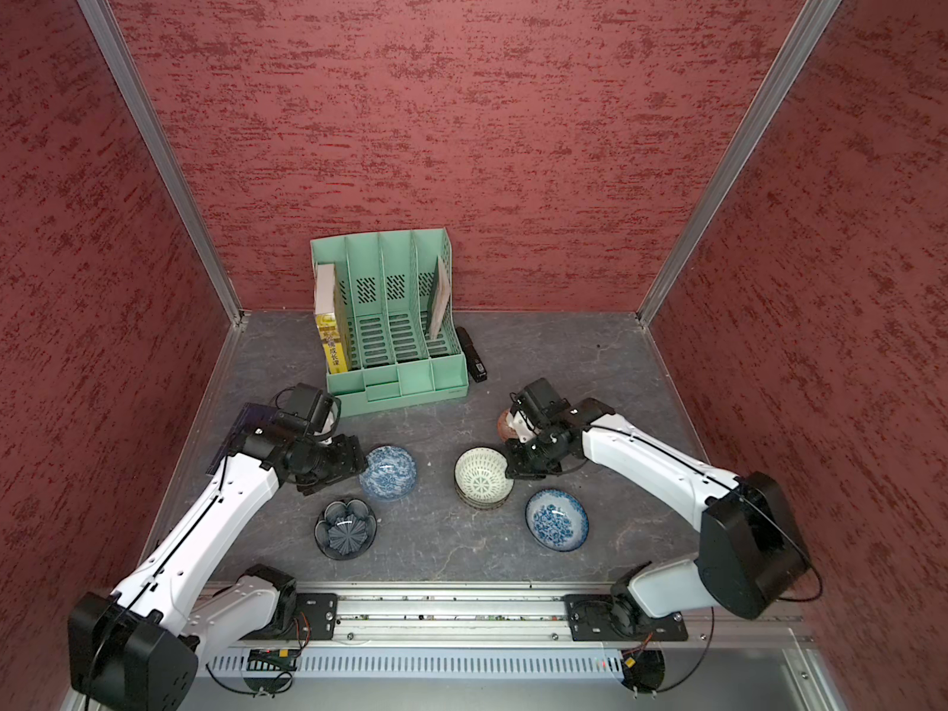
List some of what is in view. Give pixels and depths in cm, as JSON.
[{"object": "pink striped bowl", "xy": [496, 505], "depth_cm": 82.0}, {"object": "dark flower pattern bowl", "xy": [344, 531], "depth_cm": 83.8}, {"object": "yellow white book", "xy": [324, 275], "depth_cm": 93.3}, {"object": "thin pink booklet", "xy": [444, 284], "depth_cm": 104.0}, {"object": "green plastic file organizer", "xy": [395, 306], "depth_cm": 122.4}, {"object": "aluminium base rail", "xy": [372, 617], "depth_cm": 77.3}]
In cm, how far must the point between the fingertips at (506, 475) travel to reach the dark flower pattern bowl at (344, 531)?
33.7
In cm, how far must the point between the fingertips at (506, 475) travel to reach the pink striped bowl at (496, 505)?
6.2
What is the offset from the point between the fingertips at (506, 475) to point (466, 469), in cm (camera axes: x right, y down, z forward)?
-7.9, -0.6, 2.3
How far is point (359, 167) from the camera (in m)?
0.935
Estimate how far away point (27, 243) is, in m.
0.607
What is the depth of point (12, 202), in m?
0.586
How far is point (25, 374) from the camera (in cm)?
60.7
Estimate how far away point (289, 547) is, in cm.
83.2
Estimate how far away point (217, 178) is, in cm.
95.5
